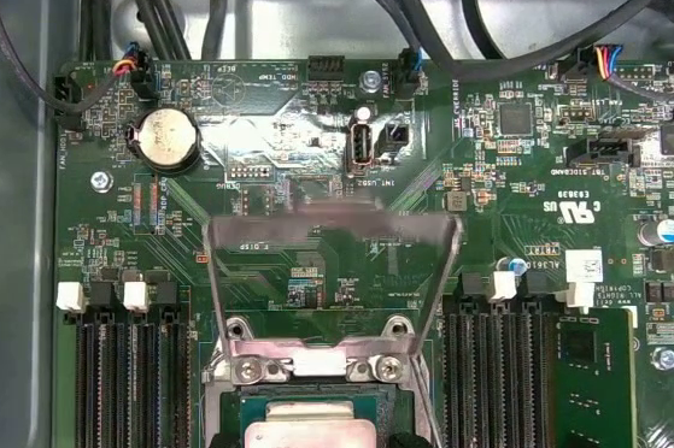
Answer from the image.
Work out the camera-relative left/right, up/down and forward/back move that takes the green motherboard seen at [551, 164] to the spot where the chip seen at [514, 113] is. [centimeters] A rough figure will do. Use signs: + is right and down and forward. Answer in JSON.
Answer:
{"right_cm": -1, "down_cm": -2, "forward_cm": 0}
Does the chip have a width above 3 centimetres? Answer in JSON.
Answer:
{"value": false}
